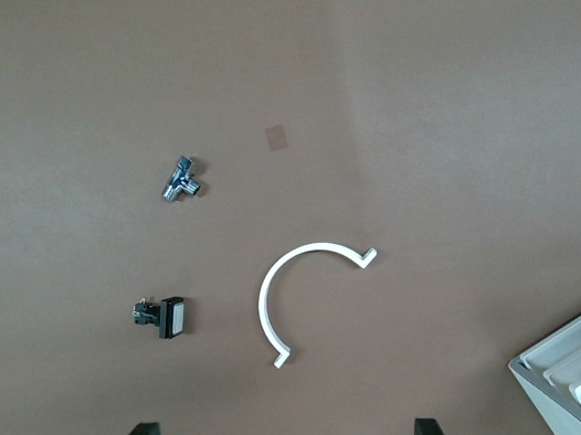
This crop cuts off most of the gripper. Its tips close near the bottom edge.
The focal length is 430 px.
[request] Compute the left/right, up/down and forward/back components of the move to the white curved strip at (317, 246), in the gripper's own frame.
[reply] 1 cm right, 5 cm up, 40 cm forward
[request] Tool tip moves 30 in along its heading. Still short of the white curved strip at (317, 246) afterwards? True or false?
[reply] false
